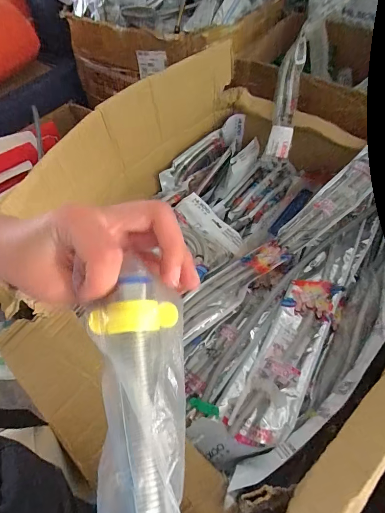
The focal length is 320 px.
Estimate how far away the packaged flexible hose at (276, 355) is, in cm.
50.3
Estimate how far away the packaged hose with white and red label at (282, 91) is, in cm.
73.2
